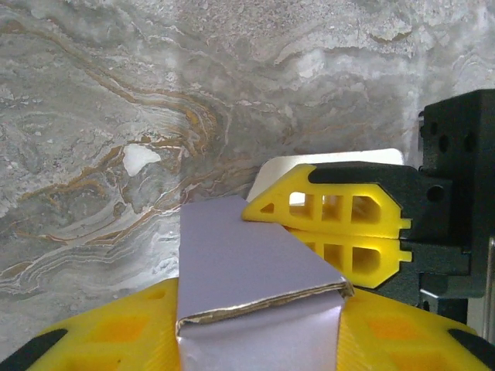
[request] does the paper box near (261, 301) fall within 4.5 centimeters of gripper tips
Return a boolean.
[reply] True
